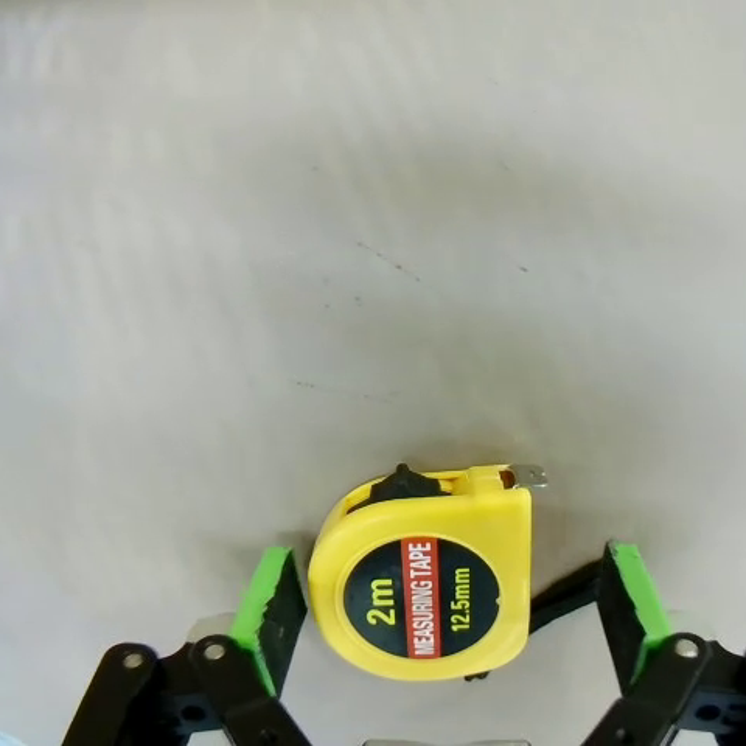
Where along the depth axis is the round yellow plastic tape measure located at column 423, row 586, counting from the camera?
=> 133 mm
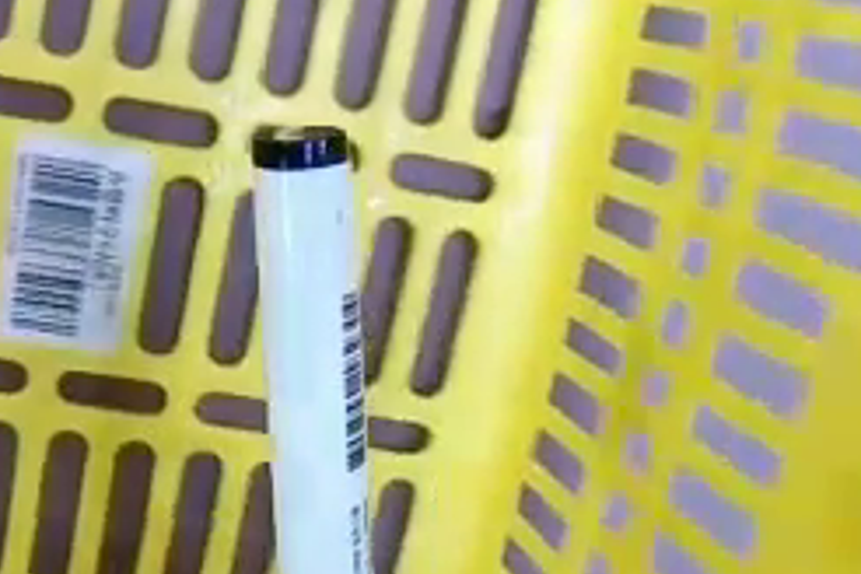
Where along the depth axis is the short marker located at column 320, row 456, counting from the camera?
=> 124 mm
